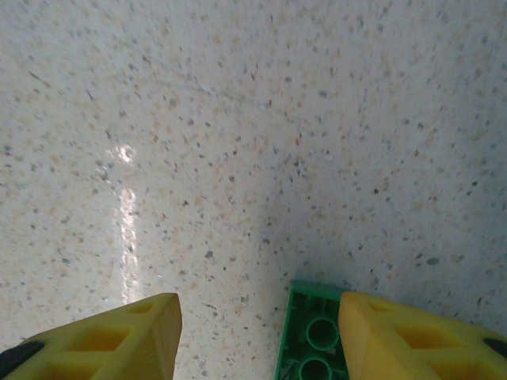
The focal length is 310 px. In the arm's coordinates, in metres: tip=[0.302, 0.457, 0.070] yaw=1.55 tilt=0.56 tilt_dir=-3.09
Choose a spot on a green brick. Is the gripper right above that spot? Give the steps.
Green brick: at (310, 344)
Going straight down, the gripper lands at: (264, 277)
Error right in the image ≈ 0.020 m
Error up in the image ≈ -0.025 m
Image right, in the arm's axes = (cos(yaw), sin(yaw)) = (cos(1.55), sin(1.55)) = (0.021, 1.000)
Image up, in the arm's axes = (-sin(yaw), cos(yaw)) = (-1.000, 0.021)
Move = error right × image right + error up × image up = 0.020 × (0.021, 1.000) + (-0.025) × (-1.000, 0.021) = (0.025, 0.019) m
Target = tip + move = (0.302, 0.457) + (0.025, 0.019) = (0.327, 0.476) m
Length of the move = √(0.025² + 0.019²) = 0.031 m
Lined up (within 0.02 m)? 0.031 ≥ 0.02, so no
